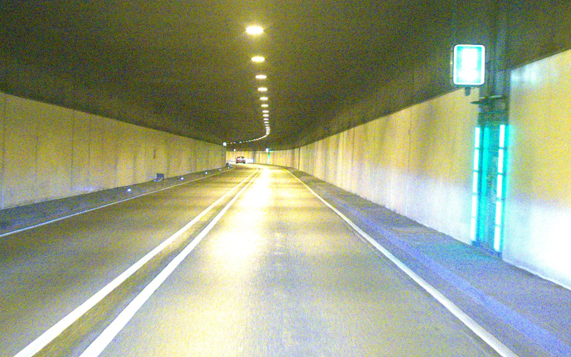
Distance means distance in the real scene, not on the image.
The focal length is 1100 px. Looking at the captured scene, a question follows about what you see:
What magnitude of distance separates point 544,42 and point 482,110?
2.70 m

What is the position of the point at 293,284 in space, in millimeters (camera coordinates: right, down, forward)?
(99, 1293, 13532)

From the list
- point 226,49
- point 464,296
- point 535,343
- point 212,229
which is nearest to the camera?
point 535,343

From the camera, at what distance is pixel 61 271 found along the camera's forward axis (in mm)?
14320

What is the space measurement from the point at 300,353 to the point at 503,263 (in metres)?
7.32

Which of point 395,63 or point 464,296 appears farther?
point 395,63

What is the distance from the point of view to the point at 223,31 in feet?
96.5

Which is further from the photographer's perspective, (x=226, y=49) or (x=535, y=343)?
(x=226, y=49)

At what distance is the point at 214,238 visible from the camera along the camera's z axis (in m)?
20.6

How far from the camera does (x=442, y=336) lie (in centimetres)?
993

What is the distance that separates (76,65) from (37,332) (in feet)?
80.5

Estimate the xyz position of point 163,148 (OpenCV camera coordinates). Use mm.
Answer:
(-6504, -1564, 58634)

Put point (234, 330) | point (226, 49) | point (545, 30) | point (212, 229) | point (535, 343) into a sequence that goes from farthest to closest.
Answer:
1. point (226, 49)
2. point (212, 229)
3. point (545, 30)
4. point (234, 330)
5. point (535, 343)

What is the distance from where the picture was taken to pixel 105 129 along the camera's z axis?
39.5 m

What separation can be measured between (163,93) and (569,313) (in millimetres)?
47715

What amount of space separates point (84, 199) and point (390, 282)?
20618 millimetres

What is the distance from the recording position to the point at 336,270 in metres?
15.5

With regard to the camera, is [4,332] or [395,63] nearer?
[4,332]

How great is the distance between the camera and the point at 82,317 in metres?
10.4

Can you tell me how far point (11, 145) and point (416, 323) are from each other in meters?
17.1

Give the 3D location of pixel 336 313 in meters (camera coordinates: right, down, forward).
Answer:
(0.52, 1.35, 11.13)

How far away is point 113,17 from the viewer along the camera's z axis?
27095mm

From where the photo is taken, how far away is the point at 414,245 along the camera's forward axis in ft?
62.2
